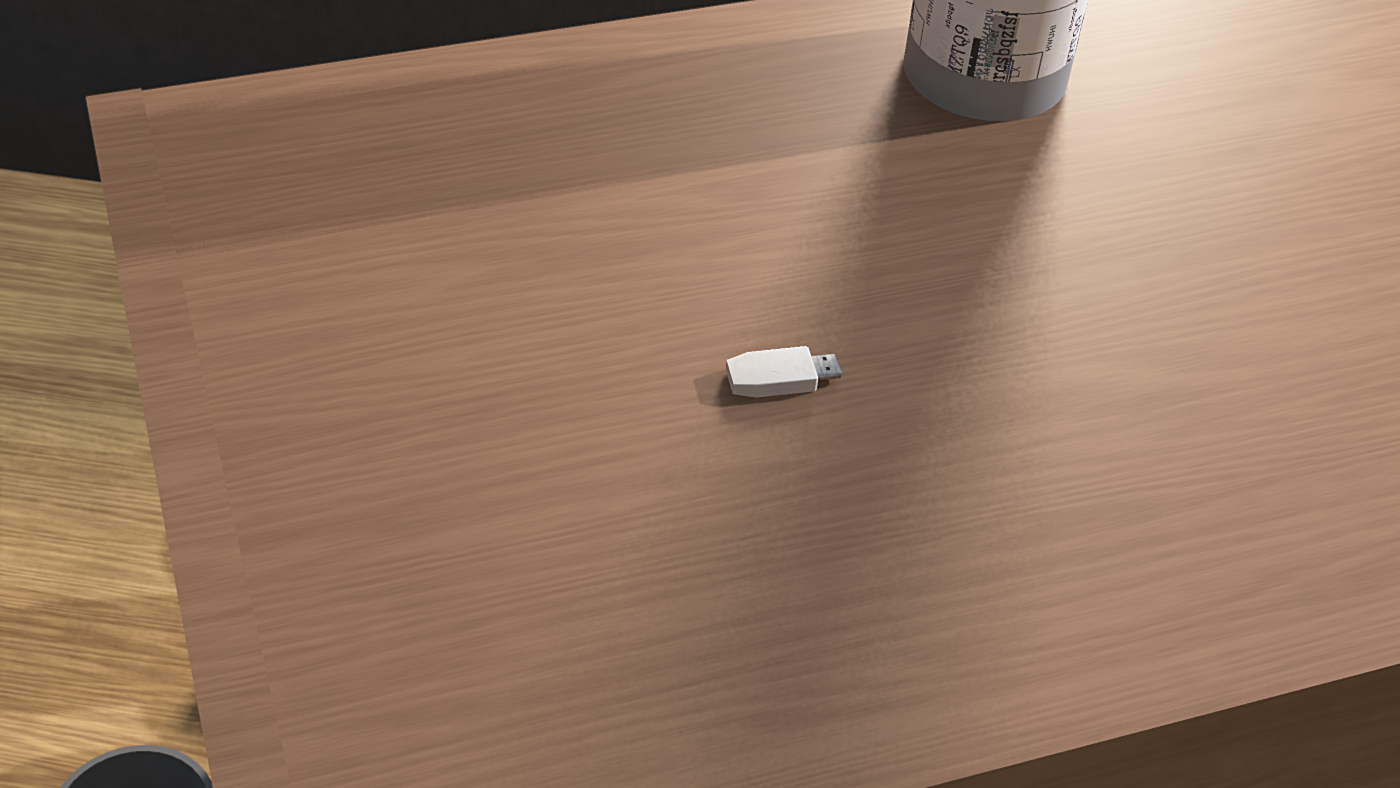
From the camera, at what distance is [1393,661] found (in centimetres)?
46.5

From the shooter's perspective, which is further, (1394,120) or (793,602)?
(1394,120)

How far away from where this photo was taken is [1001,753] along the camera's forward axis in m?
0.44

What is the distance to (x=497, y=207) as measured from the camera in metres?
0.56

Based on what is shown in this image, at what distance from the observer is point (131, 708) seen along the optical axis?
968mm

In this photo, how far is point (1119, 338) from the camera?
536 mm

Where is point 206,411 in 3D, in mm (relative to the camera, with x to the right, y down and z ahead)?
(-125, 4, 499)

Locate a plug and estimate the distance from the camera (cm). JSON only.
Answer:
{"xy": [780, 371], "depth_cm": 51.3}

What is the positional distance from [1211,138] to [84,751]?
24.65 inches

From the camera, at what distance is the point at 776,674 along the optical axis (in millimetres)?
453

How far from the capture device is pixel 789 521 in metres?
0.48

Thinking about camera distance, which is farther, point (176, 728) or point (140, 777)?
point (176, 728)

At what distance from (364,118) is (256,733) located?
0.22 meters

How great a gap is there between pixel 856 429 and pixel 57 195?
853 millimetres

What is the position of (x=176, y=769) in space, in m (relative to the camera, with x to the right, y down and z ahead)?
(-0.222, 0.159, 0.832)

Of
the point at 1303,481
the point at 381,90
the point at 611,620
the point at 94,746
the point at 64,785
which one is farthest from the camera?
the point at 94,746

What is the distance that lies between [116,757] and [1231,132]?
0.52 metres

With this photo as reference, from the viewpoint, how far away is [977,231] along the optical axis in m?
0.56
